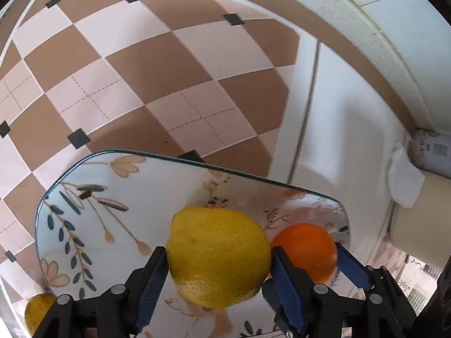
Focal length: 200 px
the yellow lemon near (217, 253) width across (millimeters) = 56
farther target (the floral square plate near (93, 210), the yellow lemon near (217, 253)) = floral square plate
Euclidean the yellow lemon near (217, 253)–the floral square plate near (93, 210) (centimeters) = 8.9
